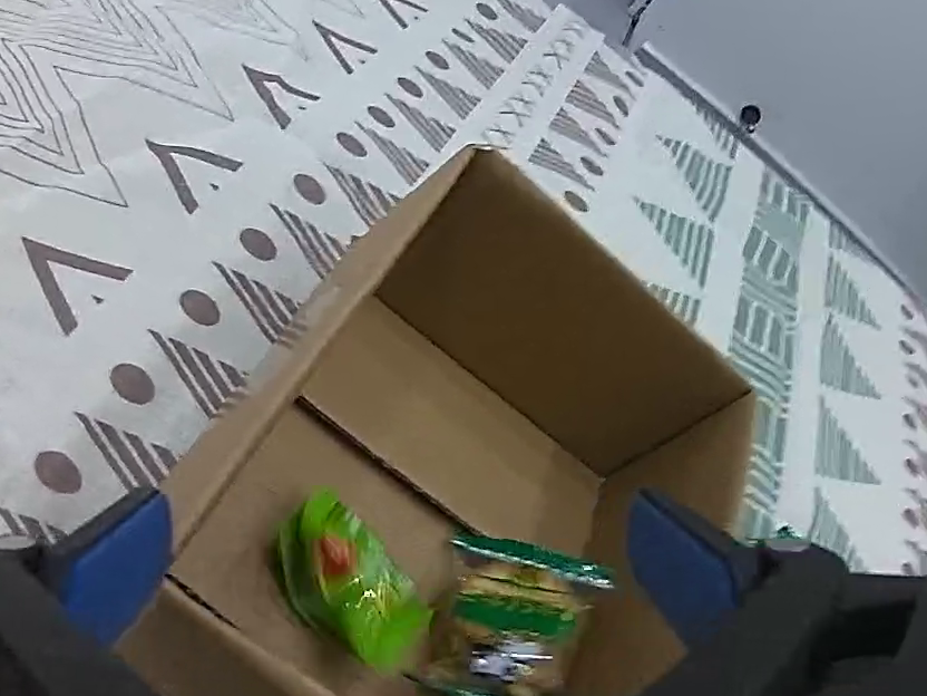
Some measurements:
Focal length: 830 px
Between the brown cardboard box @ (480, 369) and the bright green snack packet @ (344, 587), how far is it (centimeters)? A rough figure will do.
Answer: ~13 centimeters
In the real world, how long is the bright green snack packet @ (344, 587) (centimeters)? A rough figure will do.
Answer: ~6 centimeters
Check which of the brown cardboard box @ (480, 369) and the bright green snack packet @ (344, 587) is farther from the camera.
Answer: the brown cardboard box
